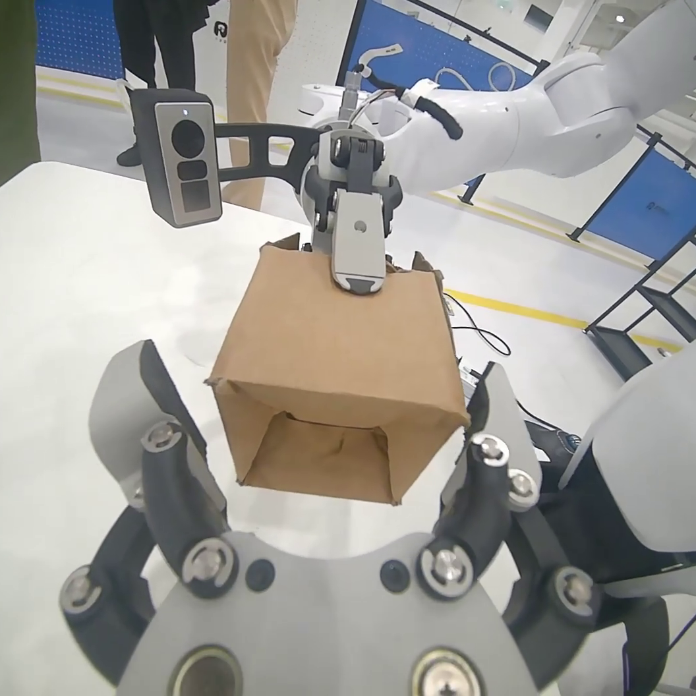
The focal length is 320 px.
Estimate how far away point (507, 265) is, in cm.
236.7
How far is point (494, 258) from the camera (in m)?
2.38
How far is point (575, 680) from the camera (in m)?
0.44
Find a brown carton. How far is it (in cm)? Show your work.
Position in the image: (337, 392)
Edges: (219, 355), (461, 387)
Apparent size = sqrt((461 - 219)**2 + (387 - 355)**2) = 244 px
True size ~ 7.8 cm
Distance = focal length * true size / apparent size = 320 * 7.8 / 244 = 10.2 cm
